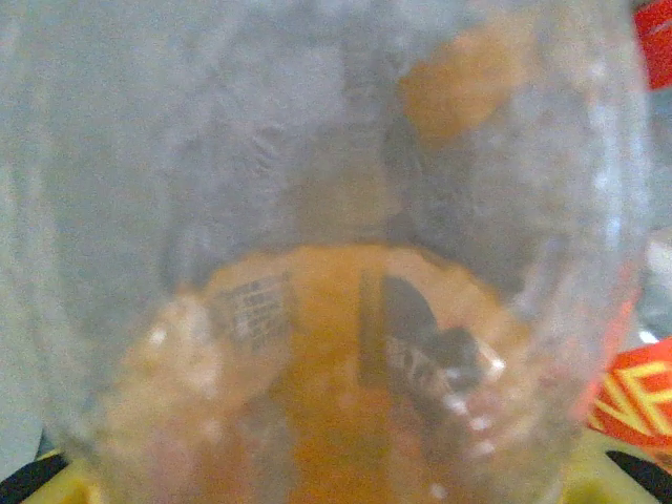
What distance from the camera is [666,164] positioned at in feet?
0.40

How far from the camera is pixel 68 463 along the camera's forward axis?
63 mm

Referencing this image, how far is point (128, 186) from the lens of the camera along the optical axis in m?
0.12

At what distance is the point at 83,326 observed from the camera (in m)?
0.12

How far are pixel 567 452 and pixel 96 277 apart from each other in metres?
0.12

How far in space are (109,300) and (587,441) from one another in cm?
12.1

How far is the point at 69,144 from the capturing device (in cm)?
11.5

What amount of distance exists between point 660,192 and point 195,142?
141mm

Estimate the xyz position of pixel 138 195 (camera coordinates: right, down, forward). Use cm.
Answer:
(-5.6, -1.7, 12.0)

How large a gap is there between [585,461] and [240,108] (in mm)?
114

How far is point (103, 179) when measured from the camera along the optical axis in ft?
0.39

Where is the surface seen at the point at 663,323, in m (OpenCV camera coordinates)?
(0.107, 0.023, 0.131)

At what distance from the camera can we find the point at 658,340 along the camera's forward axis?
0.13m

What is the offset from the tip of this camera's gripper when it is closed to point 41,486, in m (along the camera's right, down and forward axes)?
(-0.042, -0.002, -0.036)

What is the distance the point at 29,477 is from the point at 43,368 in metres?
0.07

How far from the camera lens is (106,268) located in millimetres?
120

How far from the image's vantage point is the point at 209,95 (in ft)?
0.39

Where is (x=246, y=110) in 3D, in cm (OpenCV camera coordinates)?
(-2.5, -4.2, 12.0)

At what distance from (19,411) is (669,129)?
244 millimetres
